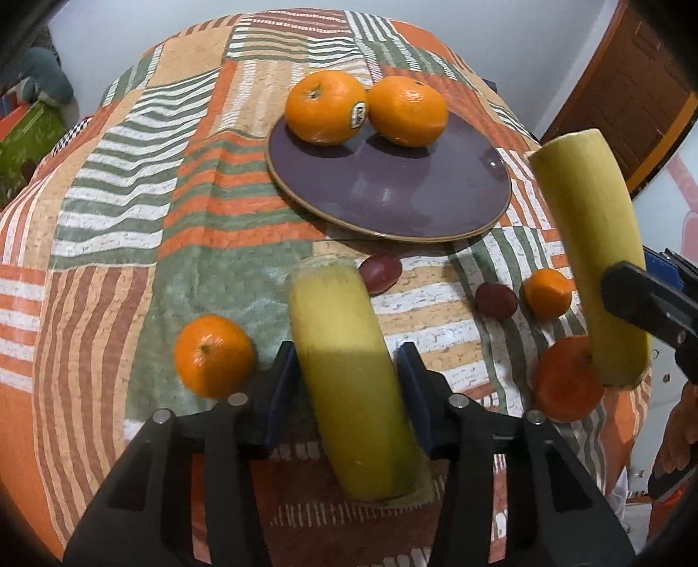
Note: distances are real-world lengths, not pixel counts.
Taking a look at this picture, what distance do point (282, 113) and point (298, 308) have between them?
21.9cm

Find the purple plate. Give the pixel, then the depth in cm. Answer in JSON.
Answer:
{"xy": [392, 192], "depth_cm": 17.7}

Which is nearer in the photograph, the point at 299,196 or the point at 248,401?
the point at 248,401

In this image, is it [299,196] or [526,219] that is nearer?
[299,196]

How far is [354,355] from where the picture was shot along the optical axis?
96mm

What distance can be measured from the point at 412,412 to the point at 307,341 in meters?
0.048

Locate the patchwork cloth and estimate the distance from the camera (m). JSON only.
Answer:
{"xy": [131, 227], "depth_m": 0.145}

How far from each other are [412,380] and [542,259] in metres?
0.164

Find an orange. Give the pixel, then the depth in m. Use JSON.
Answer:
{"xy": [562, 380], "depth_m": 0.099}

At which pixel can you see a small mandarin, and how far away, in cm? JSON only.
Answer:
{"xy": [213, 356], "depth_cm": 9.4}

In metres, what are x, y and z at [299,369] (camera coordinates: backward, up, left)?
(-0.108, -0.037, 0.022)

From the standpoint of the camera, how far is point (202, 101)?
0.219 metres

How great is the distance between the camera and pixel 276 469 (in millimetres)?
93

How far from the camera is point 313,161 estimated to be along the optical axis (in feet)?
0.592

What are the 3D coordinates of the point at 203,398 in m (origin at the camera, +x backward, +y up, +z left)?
(-0.105, -0.056, 0.070)

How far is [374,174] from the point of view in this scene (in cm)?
18.4

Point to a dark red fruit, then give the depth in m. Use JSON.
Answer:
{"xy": [381, 273], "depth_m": 0.135}

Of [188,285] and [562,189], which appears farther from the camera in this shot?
[188,285]

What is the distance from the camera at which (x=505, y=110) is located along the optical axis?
0.350 m

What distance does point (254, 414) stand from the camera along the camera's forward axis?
72mm

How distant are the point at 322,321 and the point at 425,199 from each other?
122 millimetres

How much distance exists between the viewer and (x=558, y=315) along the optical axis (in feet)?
0.438
